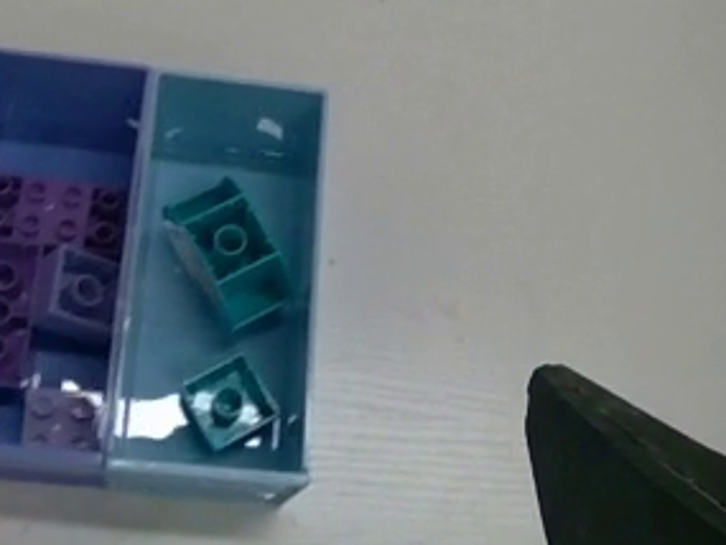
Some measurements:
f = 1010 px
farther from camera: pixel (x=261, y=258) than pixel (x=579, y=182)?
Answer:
nope
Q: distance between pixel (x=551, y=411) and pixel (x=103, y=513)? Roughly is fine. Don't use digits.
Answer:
thirty-two centimetres
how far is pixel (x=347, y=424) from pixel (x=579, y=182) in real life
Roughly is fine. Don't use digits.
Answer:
eighteen centimetres
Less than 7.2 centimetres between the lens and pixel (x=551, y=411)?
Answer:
nope
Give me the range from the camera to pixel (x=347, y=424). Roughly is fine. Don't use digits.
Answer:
forty-five centimetres
